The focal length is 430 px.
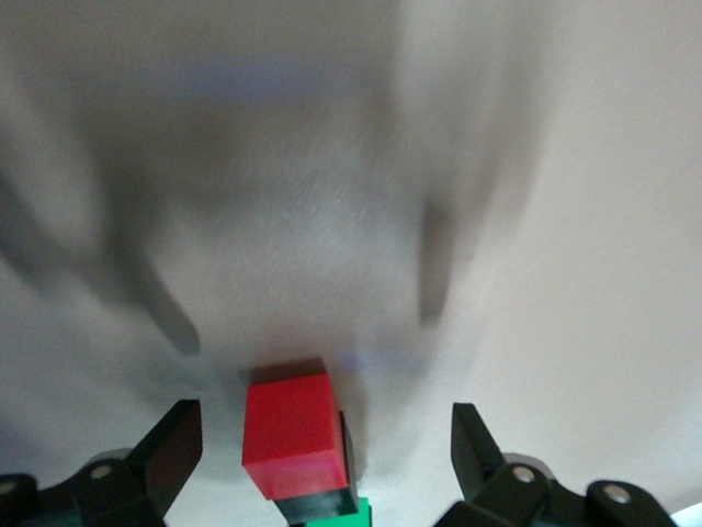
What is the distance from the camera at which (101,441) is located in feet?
0.660

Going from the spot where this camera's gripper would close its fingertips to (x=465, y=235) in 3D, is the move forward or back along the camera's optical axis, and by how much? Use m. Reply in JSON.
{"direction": "back", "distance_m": 0.028}

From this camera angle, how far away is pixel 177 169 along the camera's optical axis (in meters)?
0.111

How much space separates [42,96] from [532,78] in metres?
0.115

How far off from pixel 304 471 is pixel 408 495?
16.3cm

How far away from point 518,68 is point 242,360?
0.136 metres

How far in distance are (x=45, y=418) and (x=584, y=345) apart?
0.238 meters

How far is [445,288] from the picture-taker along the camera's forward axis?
152mm

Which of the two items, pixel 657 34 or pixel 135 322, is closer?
pixel 657 34

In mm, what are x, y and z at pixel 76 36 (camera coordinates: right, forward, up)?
(-58, 88, 48)

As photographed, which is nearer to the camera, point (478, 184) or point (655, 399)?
point (478, 184)

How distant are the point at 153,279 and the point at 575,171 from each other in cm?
13.4

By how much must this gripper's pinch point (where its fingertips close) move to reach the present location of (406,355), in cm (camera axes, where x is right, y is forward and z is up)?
(3.2, 1.3, 2.6)

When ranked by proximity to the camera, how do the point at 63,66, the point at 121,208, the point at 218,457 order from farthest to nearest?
the point at 218,457 → the point at 121,208 → the point at 63,66

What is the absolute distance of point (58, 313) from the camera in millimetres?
141

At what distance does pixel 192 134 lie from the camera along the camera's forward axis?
0.345ft

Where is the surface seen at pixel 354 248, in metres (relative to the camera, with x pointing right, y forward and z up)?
(0.000, 0.134, 0.006)

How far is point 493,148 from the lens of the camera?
116mm

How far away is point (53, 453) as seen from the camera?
20.4cm

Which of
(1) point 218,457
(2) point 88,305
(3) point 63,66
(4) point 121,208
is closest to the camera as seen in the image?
(3) point 63,66

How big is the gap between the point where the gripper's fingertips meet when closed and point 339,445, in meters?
0.011

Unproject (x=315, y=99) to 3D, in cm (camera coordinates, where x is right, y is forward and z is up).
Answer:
(-0.9, 10.2, 4.0)

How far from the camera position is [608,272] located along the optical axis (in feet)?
0.512

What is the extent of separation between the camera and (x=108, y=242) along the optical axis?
0.125 m

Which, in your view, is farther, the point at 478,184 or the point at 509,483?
the point at 478,184

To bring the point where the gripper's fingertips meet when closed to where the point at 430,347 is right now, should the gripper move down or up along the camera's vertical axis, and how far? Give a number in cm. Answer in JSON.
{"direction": "up", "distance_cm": 2.9}

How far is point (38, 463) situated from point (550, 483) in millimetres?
235
